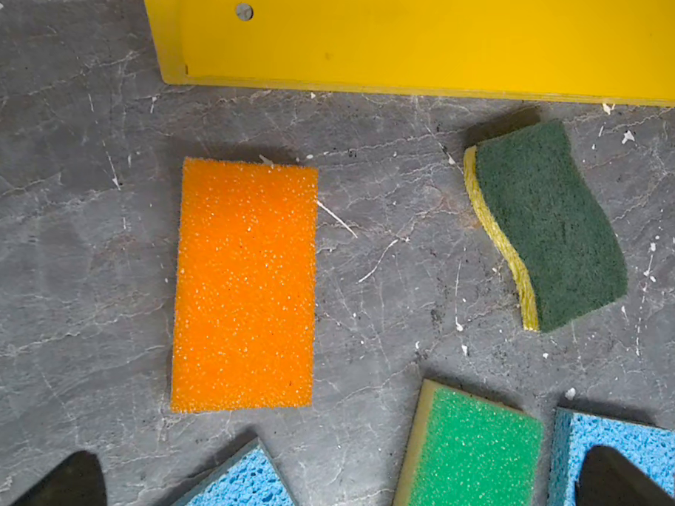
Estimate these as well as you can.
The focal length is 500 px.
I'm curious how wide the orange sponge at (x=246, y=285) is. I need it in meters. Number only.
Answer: 0.068
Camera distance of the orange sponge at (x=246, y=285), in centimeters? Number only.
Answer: 24.8
